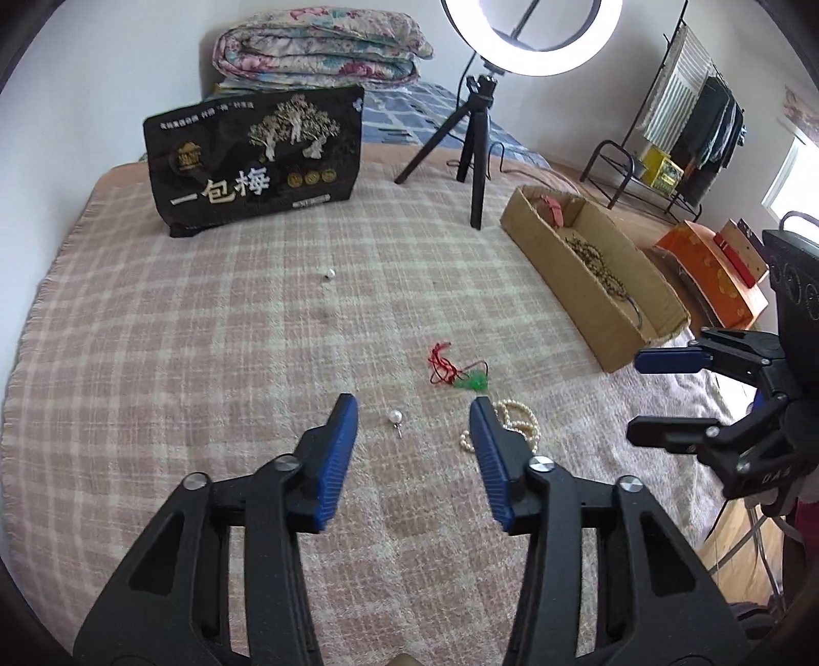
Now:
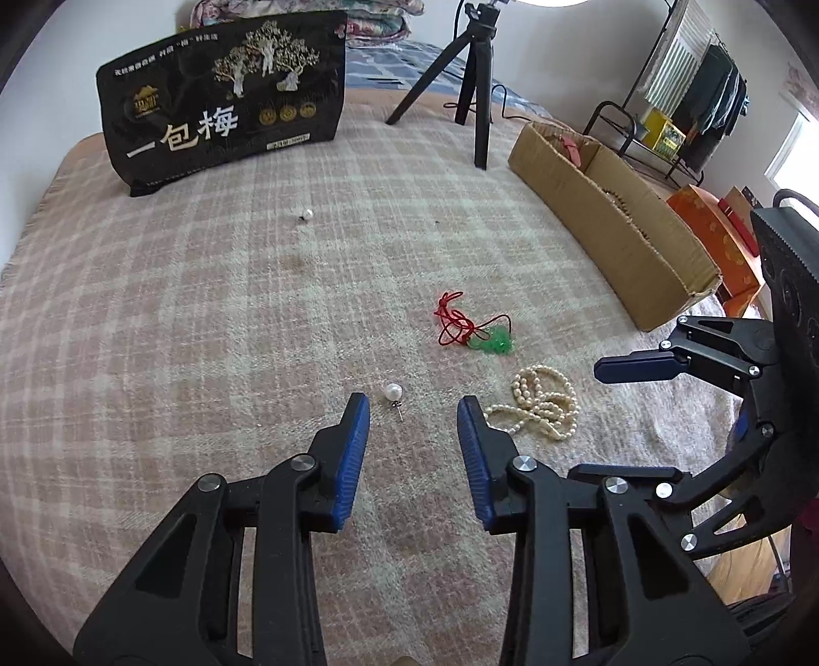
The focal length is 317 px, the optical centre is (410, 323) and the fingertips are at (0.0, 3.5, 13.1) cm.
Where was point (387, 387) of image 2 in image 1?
[391, 412]
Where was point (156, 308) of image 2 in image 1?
[208, 343]
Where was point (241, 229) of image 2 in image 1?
[276, 283]
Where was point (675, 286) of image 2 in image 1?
[634, 334]
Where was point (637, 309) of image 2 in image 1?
[603, 353]
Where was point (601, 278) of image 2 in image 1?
[572, 327]
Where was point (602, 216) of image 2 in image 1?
[575, 275]
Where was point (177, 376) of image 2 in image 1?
[229, 398]
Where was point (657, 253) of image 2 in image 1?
[625, 305]
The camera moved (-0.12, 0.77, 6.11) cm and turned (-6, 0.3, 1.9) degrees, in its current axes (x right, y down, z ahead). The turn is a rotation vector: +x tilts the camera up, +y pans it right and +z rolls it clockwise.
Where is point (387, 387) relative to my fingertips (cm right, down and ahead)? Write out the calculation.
In image 1: (391, 412)
Lens distortion: small
With the camera's turn undone = (391, 412) rotated by (6, -0.3, -1.9) degrees = (392, 378)
Shift in y = 378 - 387 = -9 px, too small to triangulate
Depth by eye ≈ 15.9 cm
Right of the camera = (x - centre x) × depth / focal length = (387 - 410) × 15.9 / 317 = -1.2 cm
Down from the camera = (y - centre y) × depth / focal length = (387 - 323) × 15.9 / 317 = 3.2 cm
From the fingertips = (right, down, depth) - fingertips = (-1.2, 3.2, 15.9) - (0.0, 3.5, 13.1) = (-1.2, -0.3, 2.8) cm
Between the fingers? no
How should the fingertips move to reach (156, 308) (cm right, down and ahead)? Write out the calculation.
In image 1: (208, 343)
Lens distortion: too large to triangulate
Depth by eye ≈ 15.0 cm
Right of the camera ≈ -15.8 cm
Down from the camera ≈ -0.9 cm
From the fingertips = (right, down, depth) - fingertips = (-15.8, -0.9, 15.0) - (0.0, 3.5, 13.1) = (-15.8, -4.4, 1.9) cm
Between the fingers? no
